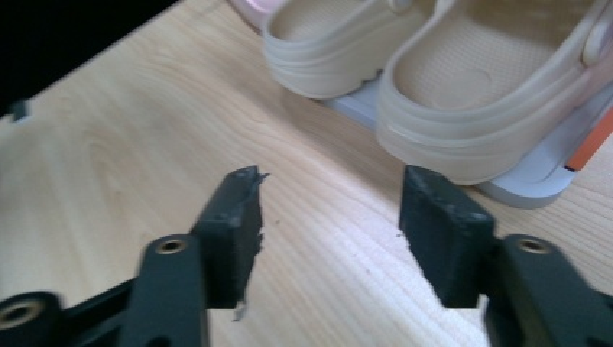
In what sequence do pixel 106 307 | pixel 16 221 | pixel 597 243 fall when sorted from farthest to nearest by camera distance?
pixel 16 221
pixel 597 243
pixel 106 307

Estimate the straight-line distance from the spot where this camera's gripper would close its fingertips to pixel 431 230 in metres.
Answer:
0.040

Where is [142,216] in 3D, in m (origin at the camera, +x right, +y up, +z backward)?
(-0.129, -0.034, -0.247)

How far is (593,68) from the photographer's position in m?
0.164

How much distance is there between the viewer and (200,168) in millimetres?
261

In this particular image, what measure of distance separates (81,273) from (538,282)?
0.277m

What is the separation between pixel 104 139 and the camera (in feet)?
1.039

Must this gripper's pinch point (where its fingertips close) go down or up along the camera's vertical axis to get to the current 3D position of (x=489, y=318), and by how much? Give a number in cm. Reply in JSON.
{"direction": "down", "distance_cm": 2.6}

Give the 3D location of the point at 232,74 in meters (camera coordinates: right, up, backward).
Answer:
(-0.076, 0.102, -0.325)

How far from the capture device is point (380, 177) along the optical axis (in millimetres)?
214

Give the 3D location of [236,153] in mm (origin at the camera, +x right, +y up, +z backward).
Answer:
(-57, 16, -260)

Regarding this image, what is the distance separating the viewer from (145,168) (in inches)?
10.94

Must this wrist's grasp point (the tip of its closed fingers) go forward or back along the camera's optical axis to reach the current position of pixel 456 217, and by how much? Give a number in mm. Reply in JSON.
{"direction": "back", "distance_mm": 41}

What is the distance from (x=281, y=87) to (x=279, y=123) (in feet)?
0.152

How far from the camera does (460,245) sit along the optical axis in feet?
0.233

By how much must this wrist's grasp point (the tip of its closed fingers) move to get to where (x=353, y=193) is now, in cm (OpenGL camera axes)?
(2.3, -0.7, -10.0)

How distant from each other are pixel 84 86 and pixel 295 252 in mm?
367

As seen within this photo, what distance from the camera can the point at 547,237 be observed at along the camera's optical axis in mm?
168

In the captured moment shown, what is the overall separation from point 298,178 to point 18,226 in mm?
258

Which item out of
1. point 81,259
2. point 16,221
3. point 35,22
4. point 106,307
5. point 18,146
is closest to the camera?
point 106,307

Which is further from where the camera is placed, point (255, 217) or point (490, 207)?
point (490, 207)

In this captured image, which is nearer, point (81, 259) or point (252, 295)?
point (252, 295)

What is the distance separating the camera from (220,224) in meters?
0.070

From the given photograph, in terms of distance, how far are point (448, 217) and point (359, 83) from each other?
0.191 metres

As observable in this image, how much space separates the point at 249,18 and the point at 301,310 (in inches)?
12.89

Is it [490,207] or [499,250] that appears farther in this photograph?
[490,207]

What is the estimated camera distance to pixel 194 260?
0.211ft
